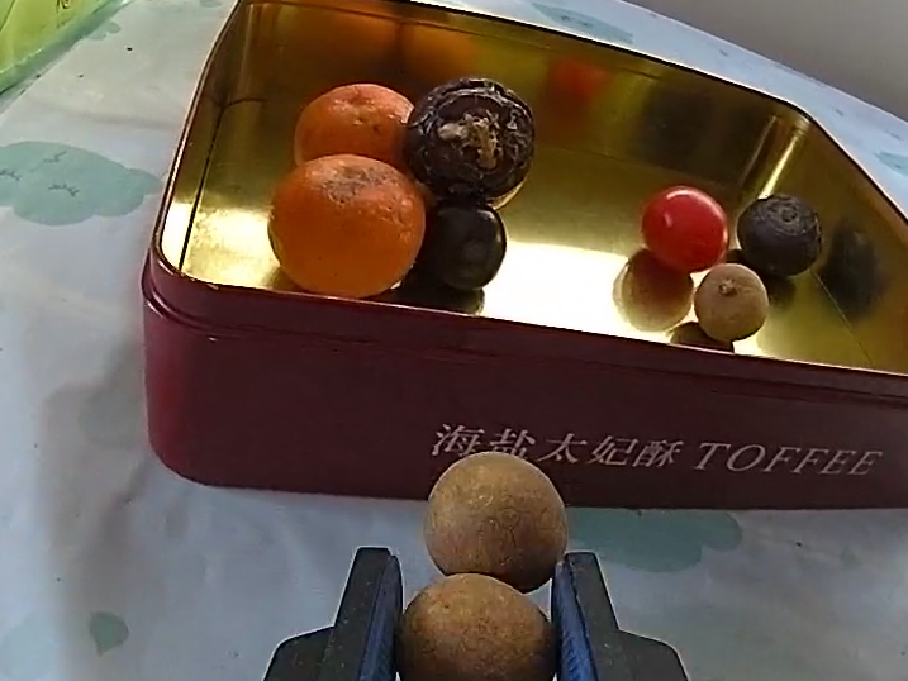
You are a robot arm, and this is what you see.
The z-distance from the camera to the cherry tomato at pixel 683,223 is 25.1 centimeters.
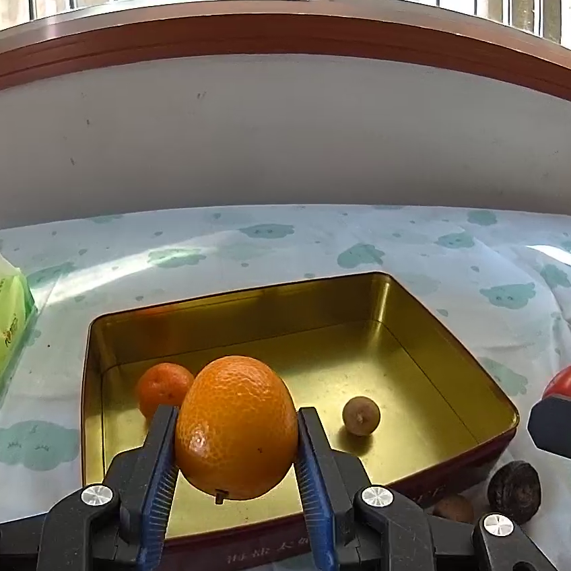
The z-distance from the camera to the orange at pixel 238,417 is 10.0 centimeters.
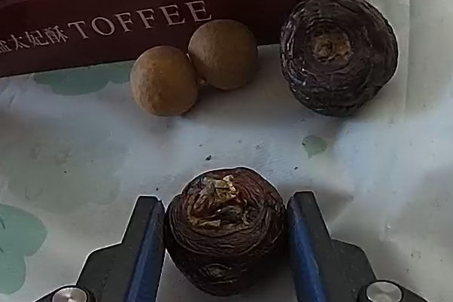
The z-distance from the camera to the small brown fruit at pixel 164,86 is 15.5 centimeters.
